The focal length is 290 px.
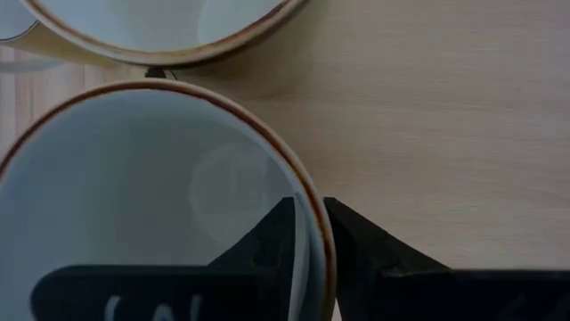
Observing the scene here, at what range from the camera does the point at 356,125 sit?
0.584ft

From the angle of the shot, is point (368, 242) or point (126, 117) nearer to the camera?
point (368, 242)

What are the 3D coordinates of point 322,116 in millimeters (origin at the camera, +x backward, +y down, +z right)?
(-179, -29, 22)

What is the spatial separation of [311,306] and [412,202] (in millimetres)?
122

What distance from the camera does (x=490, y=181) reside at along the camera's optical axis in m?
0.176

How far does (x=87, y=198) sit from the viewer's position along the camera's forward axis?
0.118 m

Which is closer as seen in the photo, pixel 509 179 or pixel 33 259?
pixel 33 259

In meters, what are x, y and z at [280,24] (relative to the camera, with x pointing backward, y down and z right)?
(-0.079, -0.038, -0.002)

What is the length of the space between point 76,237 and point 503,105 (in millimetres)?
233

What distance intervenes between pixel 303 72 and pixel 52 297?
0.164 meters

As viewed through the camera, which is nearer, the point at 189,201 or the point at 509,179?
the point at 189,201

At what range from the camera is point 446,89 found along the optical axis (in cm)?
17.4

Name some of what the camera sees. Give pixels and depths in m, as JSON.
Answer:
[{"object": "cream mug", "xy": [134, 205], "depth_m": 0.132}]

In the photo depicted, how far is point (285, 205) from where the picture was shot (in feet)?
0.318

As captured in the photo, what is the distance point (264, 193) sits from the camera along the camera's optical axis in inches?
5.58

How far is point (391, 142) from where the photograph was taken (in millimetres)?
178

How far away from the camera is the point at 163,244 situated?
13.9cm

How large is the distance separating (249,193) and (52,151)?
8.1 cm
